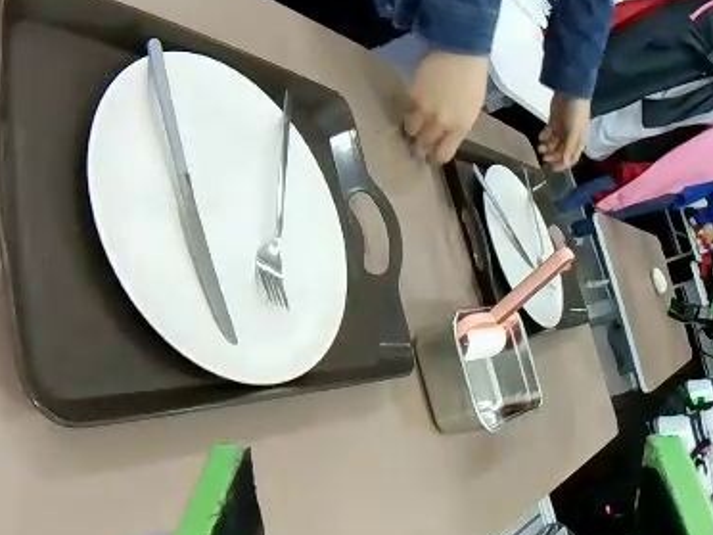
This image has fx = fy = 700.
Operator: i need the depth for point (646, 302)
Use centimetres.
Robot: 233.0 cm
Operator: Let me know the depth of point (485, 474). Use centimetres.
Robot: 73.3 cm
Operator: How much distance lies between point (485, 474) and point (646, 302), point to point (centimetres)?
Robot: 183.3 cm
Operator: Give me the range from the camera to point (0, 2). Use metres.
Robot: 0.373 m
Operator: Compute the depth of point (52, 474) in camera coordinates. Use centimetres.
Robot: 34.4 cm
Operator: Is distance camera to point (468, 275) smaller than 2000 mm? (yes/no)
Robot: yes
